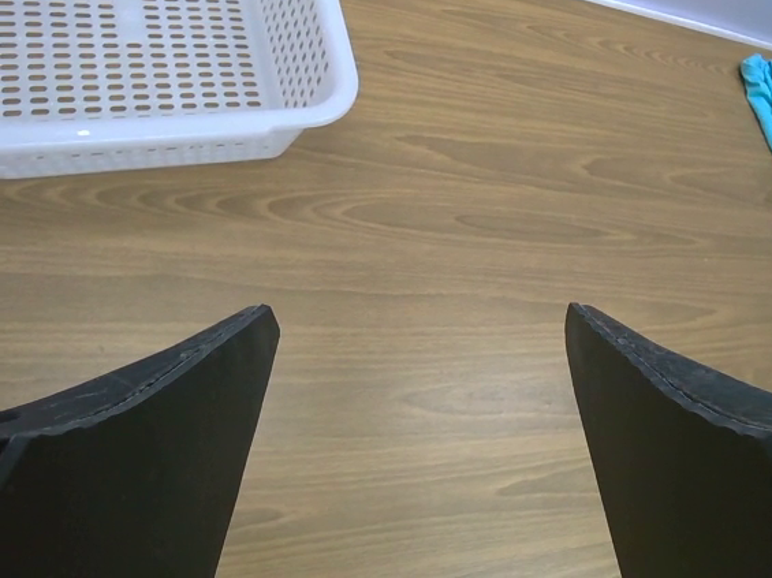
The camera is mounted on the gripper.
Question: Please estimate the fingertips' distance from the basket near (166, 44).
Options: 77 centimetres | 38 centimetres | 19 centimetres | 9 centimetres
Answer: 38 centimetres

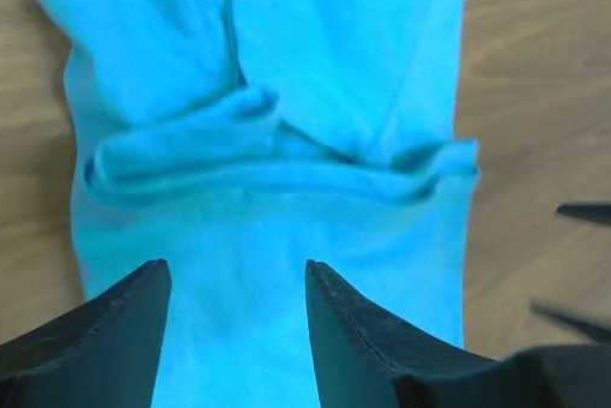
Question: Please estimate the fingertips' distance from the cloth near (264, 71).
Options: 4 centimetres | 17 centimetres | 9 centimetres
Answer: 9 centimetres

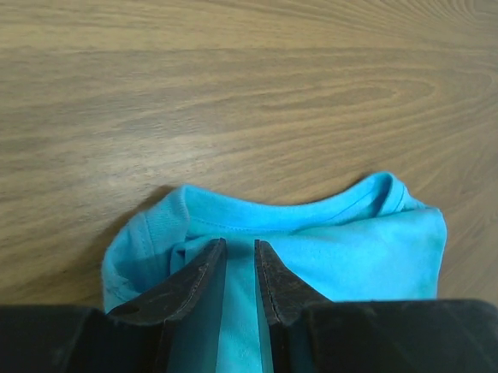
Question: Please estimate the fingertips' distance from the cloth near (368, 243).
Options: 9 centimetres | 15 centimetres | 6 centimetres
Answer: 9 centimetres

